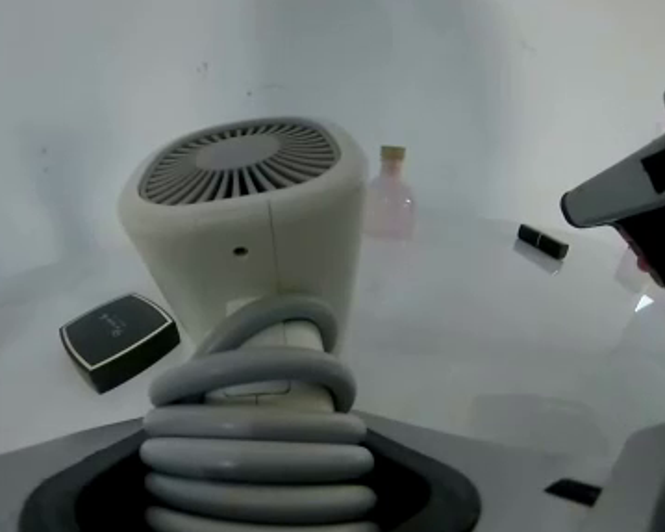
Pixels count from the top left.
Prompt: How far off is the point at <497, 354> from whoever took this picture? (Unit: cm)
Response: The z-distance from the camera to the point at <497, 354> is 18.0 centimeters.

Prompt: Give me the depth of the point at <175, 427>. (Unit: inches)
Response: The point at <175, 427> sits 2.4 inches from the camera.

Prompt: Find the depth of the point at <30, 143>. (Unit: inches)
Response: Measured from the camera, the point at <30, 143> is 8.4 inches away.

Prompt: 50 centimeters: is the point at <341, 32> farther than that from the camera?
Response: Nope.

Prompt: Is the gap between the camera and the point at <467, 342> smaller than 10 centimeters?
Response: Nope.

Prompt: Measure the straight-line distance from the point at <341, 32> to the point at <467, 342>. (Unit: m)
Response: Taking depth into account, the point at <341, 32> and the point at <467, 342> are 0.387 meters apart.

